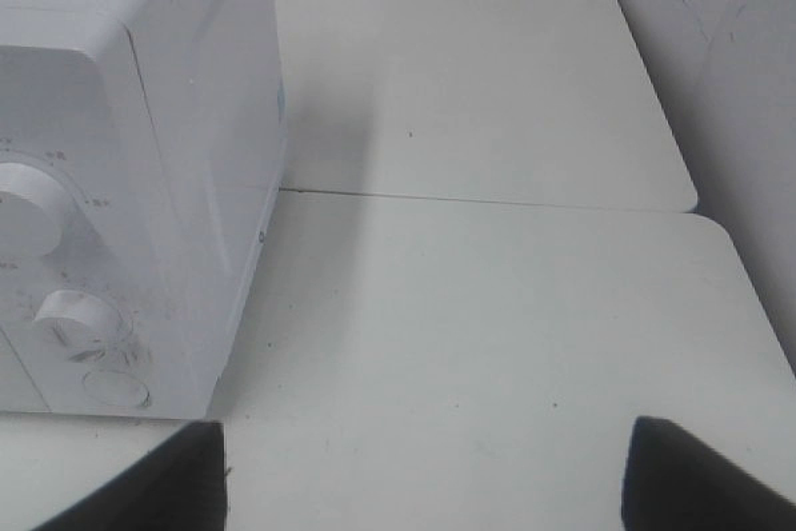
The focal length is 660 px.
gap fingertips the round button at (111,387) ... 32.2 centimeters
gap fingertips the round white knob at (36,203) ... 22.6 centimeters
